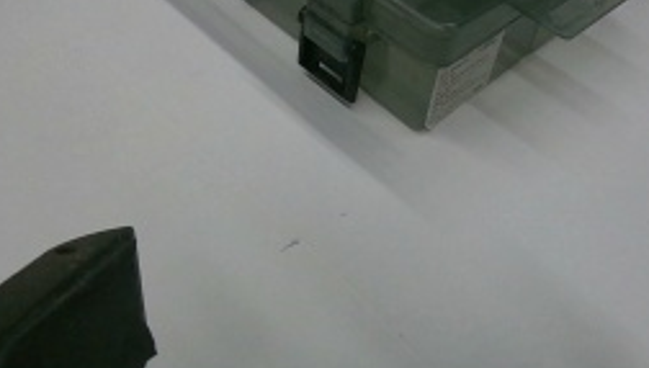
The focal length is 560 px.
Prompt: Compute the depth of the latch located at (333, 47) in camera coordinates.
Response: 7.3 inches.

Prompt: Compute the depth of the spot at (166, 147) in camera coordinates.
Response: 7.4 inches.

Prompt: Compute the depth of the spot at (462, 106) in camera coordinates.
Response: 8.0 inches.

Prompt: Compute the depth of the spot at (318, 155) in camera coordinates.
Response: 7.4 inches.

